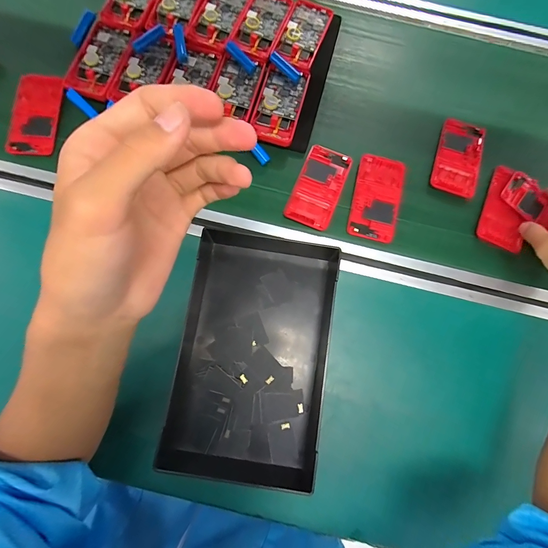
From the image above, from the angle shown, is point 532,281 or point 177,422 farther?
point 532,281

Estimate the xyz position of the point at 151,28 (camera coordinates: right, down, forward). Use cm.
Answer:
(-18.0, -36.3, 45.5)

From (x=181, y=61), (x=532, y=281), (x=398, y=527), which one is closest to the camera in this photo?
(x=398, y=527)

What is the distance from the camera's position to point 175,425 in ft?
1.163

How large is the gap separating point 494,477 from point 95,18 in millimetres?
829

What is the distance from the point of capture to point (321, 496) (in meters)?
0.350

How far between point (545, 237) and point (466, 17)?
48.0cm

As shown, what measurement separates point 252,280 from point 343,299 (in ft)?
0.393

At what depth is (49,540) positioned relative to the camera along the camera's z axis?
0.786ft

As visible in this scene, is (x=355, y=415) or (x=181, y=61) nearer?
(x=355, y=415)

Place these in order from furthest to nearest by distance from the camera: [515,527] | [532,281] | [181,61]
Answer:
1. [181,61]
2. [532,281]
3. [515,527]

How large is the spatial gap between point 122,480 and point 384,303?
373 millimetres

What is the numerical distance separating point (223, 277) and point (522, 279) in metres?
0.389

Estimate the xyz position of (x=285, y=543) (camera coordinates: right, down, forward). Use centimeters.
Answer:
(1.4, 33.4, 38.2)

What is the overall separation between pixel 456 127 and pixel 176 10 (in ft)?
1.489

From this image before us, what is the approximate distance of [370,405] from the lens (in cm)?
38.2

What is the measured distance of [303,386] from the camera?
1.200ft

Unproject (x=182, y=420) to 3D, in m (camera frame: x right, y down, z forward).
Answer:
(-0.105, 0.168, 0.355)

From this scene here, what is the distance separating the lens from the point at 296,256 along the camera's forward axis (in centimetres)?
39.9

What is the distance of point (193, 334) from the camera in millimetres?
376

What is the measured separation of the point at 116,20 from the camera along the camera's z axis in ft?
1.512

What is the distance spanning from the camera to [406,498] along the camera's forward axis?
1.171ft

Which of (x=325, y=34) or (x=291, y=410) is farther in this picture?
(x=325, y=34)
